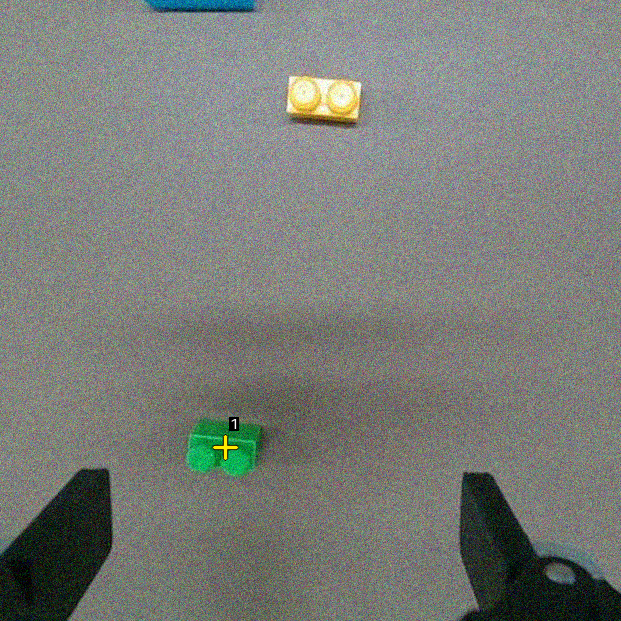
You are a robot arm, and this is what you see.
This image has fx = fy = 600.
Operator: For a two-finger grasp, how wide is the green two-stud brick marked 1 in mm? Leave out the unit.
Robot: 63
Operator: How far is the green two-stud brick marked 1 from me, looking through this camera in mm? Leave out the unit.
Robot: 545
